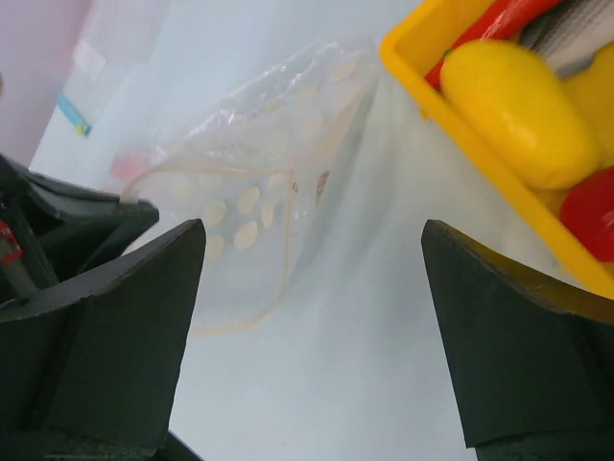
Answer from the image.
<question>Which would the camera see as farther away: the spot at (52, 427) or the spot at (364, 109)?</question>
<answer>The spot at (364, 109)</answer>
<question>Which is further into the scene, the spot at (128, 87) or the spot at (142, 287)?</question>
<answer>The spot at (128, 87)</answer>
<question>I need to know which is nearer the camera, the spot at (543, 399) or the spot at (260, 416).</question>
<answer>The spot at (543, 399)</answer>
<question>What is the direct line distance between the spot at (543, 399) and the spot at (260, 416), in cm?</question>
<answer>About 29.5 centimetres</answer>
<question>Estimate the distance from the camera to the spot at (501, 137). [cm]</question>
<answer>About 24.8 centimetres</answer>
